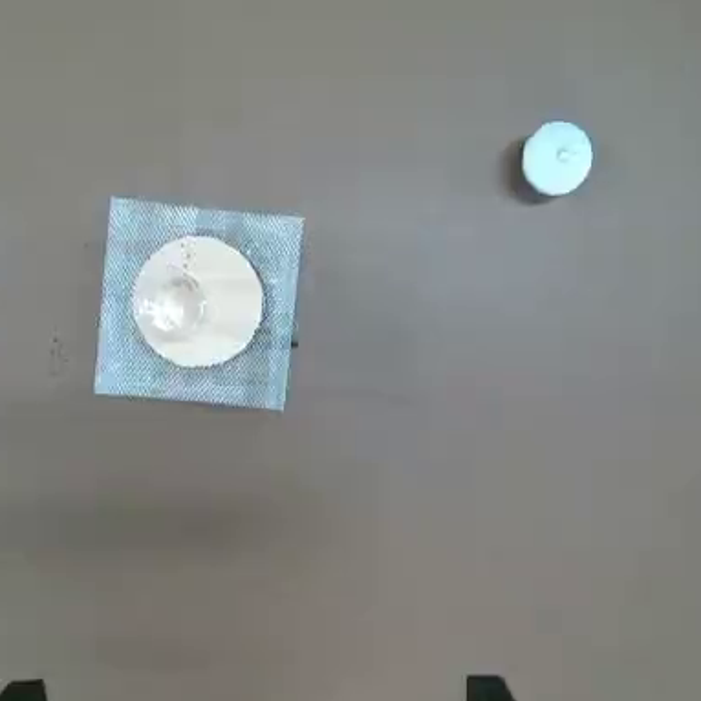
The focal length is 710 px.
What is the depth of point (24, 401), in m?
0.600
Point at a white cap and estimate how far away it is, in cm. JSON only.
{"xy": [559, 154], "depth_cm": 52.3}
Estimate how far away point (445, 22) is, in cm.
54.6
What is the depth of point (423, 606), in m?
0.620
